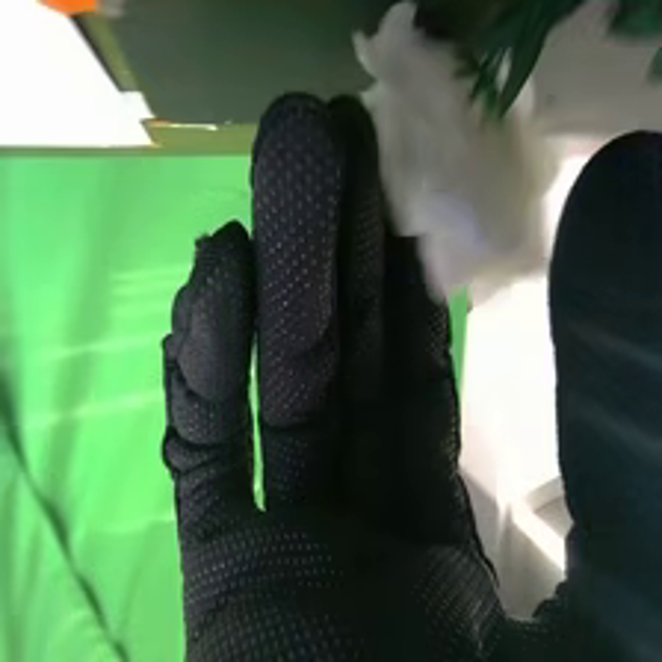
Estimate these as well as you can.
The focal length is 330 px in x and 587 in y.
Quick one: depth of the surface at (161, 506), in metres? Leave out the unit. 1.133
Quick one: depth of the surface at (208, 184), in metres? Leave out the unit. 1.112
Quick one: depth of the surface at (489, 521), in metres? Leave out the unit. 3.033
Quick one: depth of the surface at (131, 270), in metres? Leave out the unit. 1.046
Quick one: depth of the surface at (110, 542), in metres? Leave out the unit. 1.083
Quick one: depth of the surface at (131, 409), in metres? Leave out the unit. 1.079
